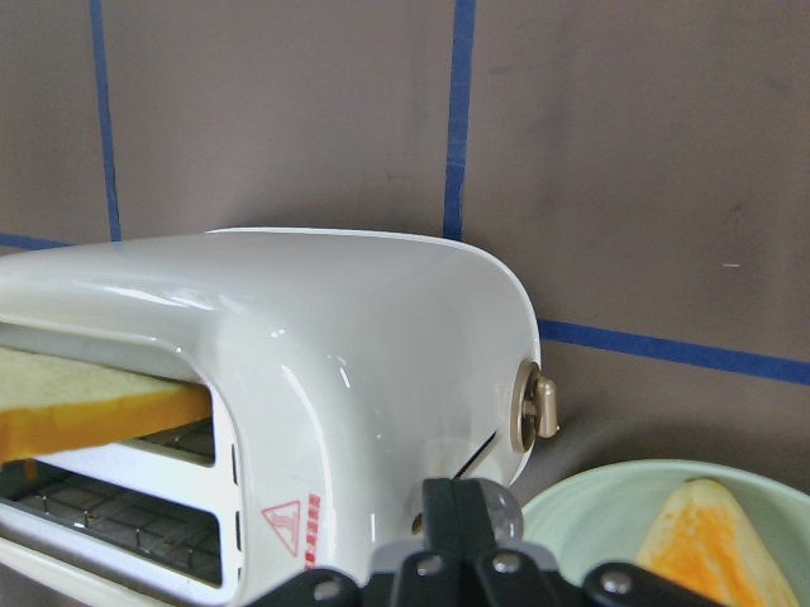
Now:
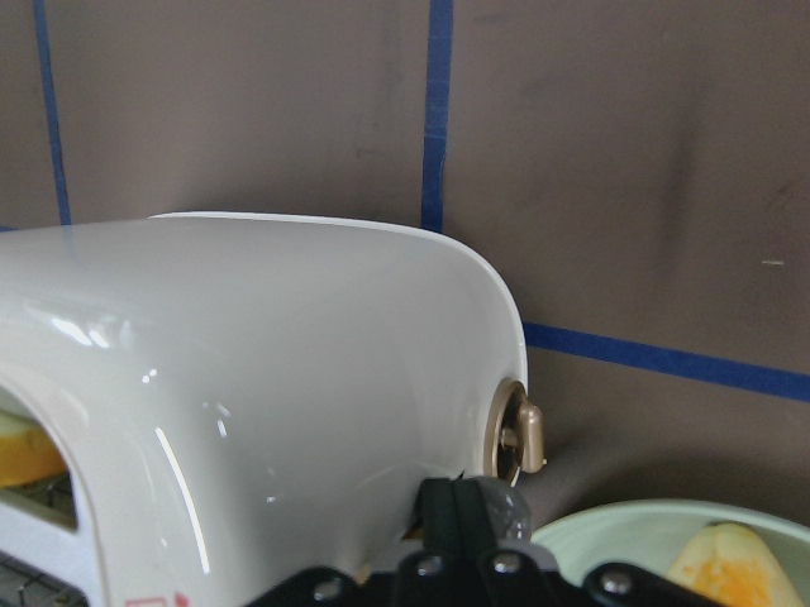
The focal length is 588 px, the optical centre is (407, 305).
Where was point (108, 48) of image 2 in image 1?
[164, 86]
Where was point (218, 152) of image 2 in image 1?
[264, 176]
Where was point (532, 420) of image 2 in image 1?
[548, 392]
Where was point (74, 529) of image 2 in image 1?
[210, 463]
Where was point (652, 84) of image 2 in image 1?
[633, 124]
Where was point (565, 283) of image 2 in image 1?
[565, 284]
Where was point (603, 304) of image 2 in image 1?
[596, 301]
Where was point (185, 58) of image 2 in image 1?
[236, 96]
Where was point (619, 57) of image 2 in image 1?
[607, 103]
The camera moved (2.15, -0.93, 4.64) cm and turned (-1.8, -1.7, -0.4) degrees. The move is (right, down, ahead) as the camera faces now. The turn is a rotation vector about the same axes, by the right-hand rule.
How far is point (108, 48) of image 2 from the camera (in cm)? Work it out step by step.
In image 1: (164, 86)
Lens distortion: small
Corrected for the turn = (164, 86) rotated by (1.8, 1.7, 0.4) degrees = (183, 66)
Disparity in x = 183 − 108 = 75 px
Pixels from centre = 183 − 407 = -224 px
Depth = (focal length × move right − pixels from centre × move ahead) ÷ disparity = (588 × 2.15 − (-224) × 4.64) ÷ 75 = (1264.2 − (-1039.36)) ÷ 75 = 2303.56 ÷ 75 = 30.7 cm
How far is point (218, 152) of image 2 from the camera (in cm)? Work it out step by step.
In image 1: (264, 176)
Lens distortion: small
Corrected for the turn = (264, 176) rotated by (1.8, 1.7, 0.4) degrees = (282, 156)
Disparity in x = 282 − 218 = 64 px
Pixels from centre = 282 − 407 = -125 px
Depth = (focal length × move right − pixels from centre × move ahead) ÷ disparity = (588 × 2.15 − (-125) × 4.64) ÷ 64 = (1264.2 − (-580)) ÷ 64 = 1844.2 ÷ 64 = 28.8 cm
